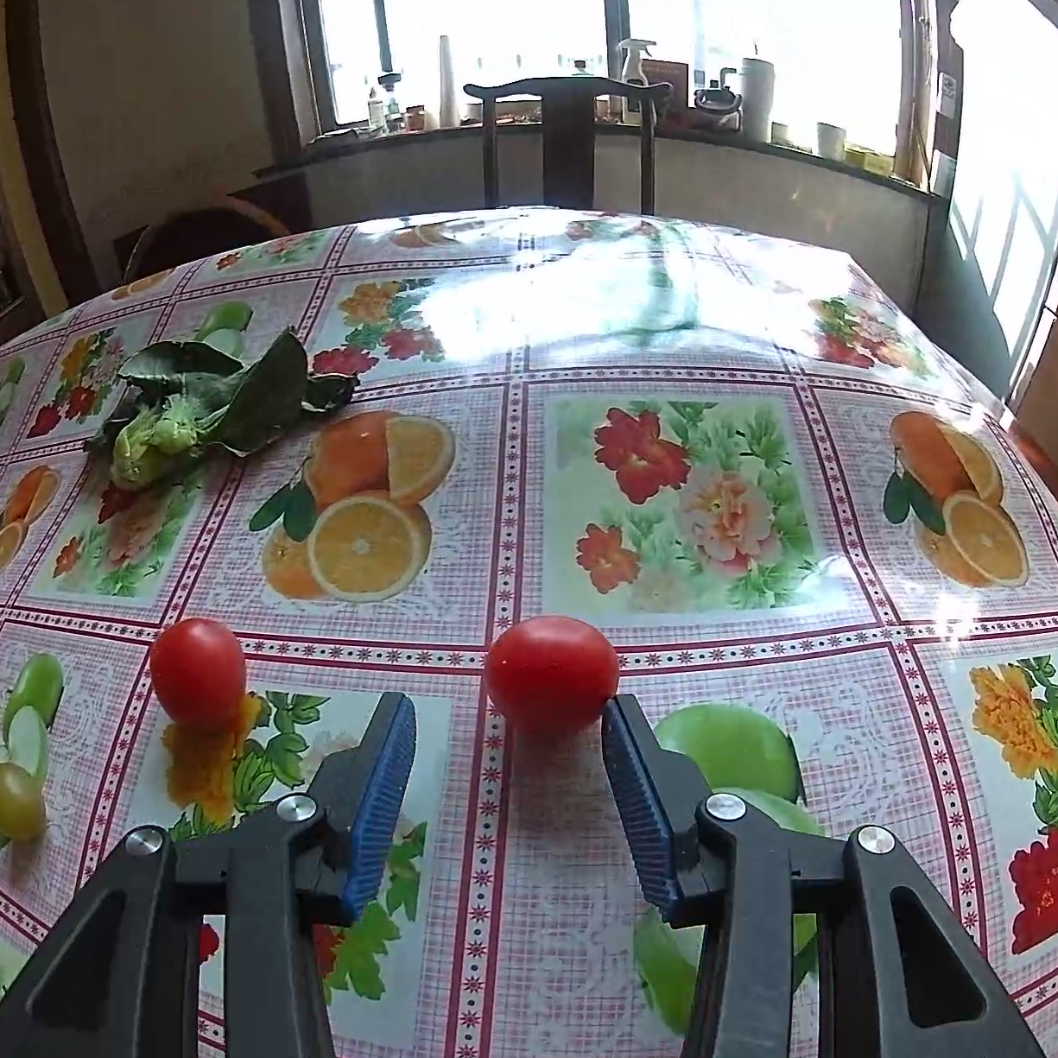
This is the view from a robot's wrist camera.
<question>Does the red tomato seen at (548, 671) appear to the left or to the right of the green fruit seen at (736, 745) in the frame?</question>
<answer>left</answer>
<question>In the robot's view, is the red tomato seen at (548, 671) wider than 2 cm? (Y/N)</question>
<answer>Y</answer>
